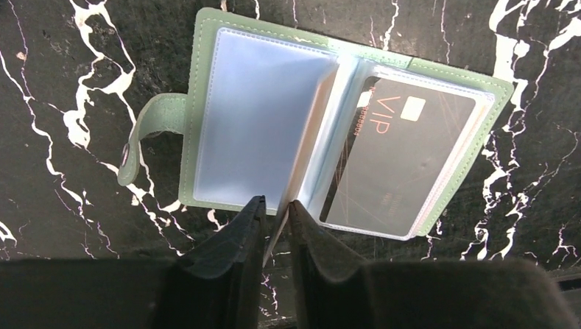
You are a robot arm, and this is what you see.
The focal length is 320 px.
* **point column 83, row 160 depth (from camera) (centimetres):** 16.5
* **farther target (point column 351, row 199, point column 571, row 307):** point column 571, row 307
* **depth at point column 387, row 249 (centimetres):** 22.6
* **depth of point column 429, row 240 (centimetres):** 22.5
